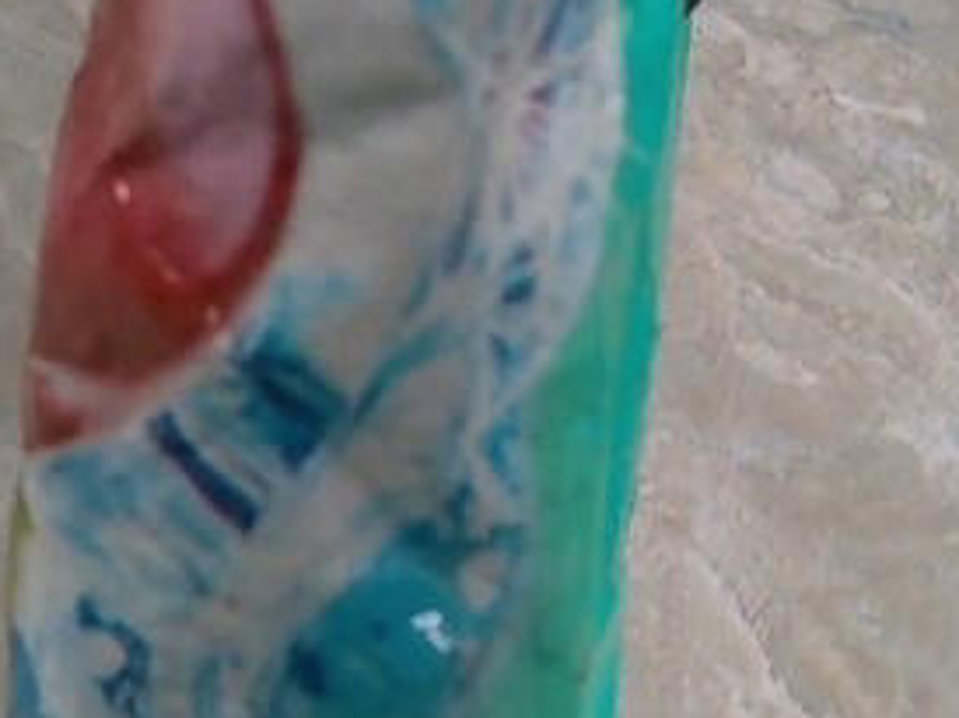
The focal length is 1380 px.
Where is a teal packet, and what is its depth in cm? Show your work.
Location: (355, 562)
Edges: (25, 383), (642, 440)
Apparent size = √((642 − 25)² + (440 − 383)²) = 620 px
Real size ≈ 3.0 cm
Distance = focal length × real size ÷ apparent size = 1380 × 3.0 ÷ 620 = 6.7 cm
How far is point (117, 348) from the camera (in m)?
0.061
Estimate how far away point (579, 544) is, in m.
0.065
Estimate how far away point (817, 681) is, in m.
0.322
